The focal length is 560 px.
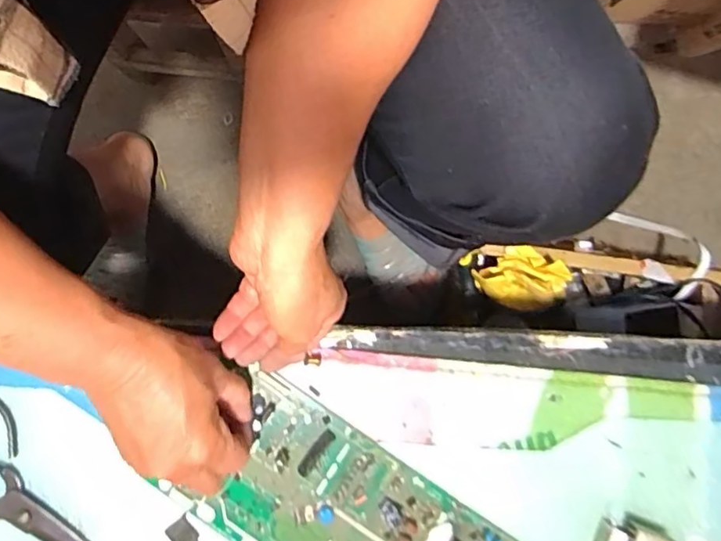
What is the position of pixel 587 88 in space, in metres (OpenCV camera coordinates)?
(0.112, -0.092, 0.281)

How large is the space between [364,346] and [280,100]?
0.218 metres

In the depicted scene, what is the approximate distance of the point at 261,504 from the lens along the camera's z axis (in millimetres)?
422

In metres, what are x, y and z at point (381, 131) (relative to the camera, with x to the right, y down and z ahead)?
(0.012, -0.087, 0.343)

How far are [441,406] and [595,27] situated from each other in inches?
11.01

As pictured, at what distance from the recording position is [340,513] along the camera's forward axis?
42.7cm

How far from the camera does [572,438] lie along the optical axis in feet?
1.487

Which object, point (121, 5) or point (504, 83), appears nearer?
point (504, 83)

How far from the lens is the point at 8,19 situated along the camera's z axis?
212 mm

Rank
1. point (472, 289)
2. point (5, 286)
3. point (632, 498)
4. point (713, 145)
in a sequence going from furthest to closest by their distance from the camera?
point (713, 145) > point (472, 289) > point (632, 498) > point (5, 286)

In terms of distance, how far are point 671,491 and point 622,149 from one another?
0.946 feet

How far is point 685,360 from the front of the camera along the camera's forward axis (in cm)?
47.0

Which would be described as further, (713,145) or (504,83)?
(713,145)

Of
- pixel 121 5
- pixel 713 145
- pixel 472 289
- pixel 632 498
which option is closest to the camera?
pixel 121 5

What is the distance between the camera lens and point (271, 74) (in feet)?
0.935

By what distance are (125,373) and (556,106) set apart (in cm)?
27.6

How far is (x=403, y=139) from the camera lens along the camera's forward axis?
0.330 metres

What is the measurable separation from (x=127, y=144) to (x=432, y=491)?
0.480 metres

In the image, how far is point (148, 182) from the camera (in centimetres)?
65.6

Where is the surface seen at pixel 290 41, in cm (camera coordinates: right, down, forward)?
(-3.6, -11.7, 27.1)

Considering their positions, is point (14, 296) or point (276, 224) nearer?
point (14, 296)

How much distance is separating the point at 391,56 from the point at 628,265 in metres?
0.456

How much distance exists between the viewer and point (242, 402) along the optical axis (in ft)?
1.275
